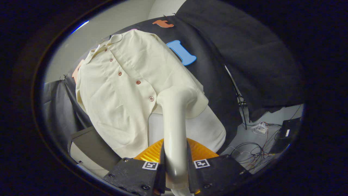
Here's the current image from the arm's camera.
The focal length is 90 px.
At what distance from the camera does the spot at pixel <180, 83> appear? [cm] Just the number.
26.0
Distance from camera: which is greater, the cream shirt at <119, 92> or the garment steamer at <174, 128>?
cream shirt
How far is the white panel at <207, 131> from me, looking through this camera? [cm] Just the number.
25.7
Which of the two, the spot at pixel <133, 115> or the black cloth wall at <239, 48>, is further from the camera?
black cloth wall at <239, 48>
